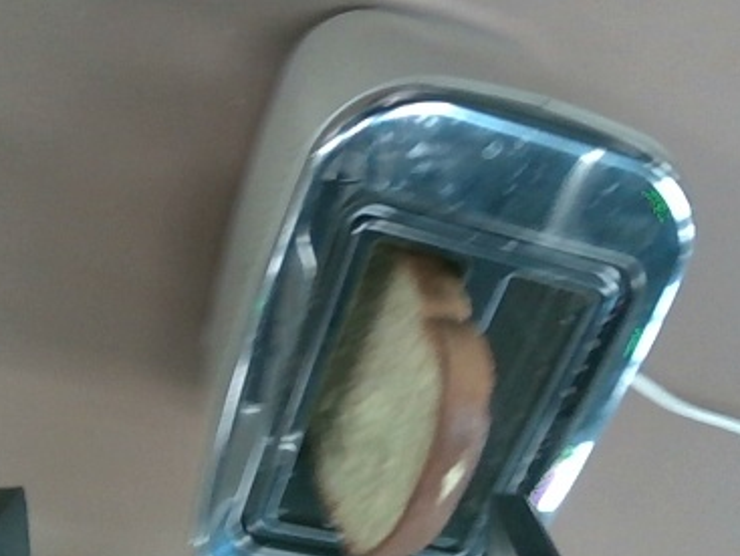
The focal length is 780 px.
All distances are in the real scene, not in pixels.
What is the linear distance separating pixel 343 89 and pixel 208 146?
0.601 feet

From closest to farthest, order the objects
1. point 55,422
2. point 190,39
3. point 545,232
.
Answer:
1. point 545,232
2. point 190,39
3. point 55,422

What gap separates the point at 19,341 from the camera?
0.48 meters

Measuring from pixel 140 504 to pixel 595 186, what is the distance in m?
0.41

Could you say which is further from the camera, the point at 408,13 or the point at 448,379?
the point at 408,13

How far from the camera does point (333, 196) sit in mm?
267

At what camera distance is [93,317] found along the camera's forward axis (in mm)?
477

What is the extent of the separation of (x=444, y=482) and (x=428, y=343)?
45 mm

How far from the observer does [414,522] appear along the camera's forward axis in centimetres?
26.8

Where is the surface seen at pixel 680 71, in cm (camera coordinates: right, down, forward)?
(17.9, -12.0, 45.6)

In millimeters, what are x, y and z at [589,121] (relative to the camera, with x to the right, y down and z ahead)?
(77, -55, 276)

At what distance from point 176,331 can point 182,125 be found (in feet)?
0.44

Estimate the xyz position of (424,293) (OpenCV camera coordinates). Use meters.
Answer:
(0.019, 0.005, 0.277)

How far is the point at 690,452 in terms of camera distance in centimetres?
60.1

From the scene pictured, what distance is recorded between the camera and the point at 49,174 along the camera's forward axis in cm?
43.0

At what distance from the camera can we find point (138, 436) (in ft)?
1.72

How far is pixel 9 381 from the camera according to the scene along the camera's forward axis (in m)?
0.49

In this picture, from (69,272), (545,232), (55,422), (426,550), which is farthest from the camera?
(55,422)

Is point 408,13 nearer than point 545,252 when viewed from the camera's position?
No

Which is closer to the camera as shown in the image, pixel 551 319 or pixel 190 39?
pixel 551 319

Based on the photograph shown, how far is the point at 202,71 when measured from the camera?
16.36 inches

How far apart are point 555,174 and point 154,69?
241 millimetres

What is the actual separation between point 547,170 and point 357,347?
3.75 inches
